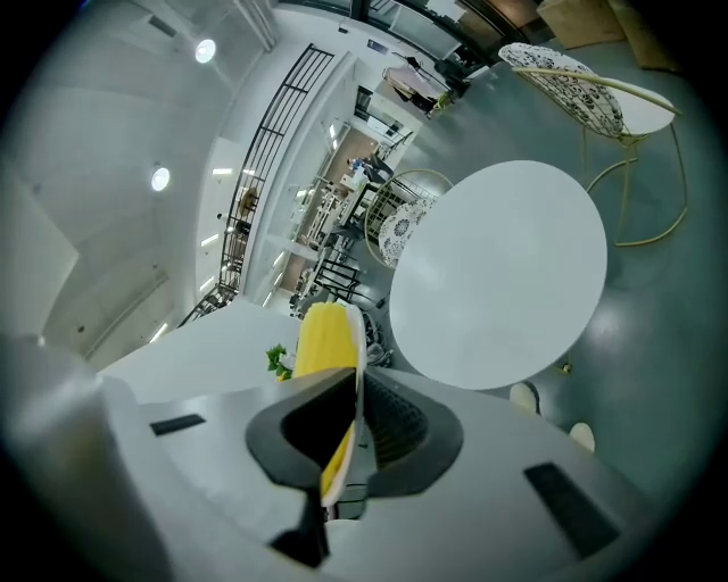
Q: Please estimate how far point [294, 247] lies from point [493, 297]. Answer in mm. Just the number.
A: 4983
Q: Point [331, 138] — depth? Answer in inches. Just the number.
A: 179.1
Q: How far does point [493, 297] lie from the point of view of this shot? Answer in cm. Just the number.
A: 23.9
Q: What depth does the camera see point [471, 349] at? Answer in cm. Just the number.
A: 23.6
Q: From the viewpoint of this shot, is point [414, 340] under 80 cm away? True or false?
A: true
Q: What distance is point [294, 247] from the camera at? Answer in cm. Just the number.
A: 459.3
